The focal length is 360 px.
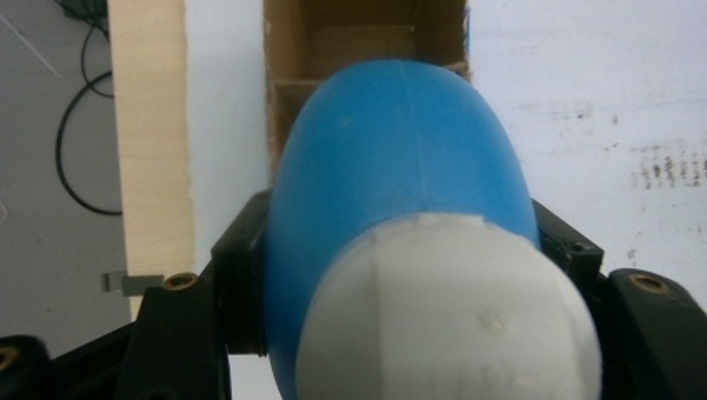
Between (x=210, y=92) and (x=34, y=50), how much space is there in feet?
3.65

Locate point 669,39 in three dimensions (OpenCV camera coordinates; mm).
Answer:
(287, -147, 327)

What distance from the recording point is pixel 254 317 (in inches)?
3.49

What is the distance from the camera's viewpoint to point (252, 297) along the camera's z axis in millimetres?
88

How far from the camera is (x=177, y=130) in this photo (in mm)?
366

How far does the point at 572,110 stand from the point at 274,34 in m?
0.28

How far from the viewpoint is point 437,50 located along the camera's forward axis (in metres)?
0.23

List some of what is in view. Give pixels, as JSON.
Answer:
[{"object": "white cap", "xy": [451, 320]}]

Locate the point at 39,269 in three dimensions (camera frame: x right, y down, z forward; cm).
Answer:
(-93.9, 20.5, 107.2)

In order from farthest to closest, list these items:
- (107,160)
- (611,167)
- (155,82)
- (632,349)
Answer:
(107,160) → (155,82) → (611,167) → (632,349)

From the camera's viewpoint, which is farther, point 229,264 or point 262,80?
point 262,80

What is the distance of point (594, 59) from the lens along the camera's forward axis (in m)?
0.33

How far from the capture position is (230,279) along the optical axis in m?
0.09

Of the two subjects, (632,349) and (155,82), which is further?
(155,82)

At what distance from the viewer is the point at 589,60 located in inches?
12.99

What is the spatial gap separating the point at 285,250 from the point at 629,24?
0.40 meters

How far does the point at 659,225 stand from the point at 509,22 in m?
0.23

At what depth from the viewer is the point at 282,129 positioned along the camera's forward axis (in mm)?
188
